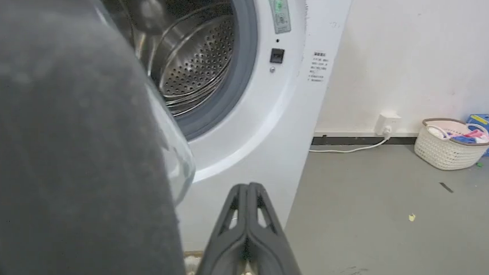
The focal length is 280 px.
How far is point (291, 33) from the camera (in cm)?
42.6
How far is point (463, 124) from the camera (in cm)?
134.0
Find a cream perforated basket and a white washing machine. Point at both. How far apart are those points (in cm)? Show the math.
Cream perforated basket: pixel (451, 154), depth: about 119.5 cm
White washing machine: pixel (250, 112), depth: about 49.0 cm
Offset across the image: about 86.6 cm
Depth offset = 119.5 - 49.0 = 70.5 cm
Distance = sqrt(offset across the image^2 + depth offset^2) = sqrt(86.6^2 + 70.5^2) = 111.7 cm
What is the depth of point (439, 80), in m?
1.193
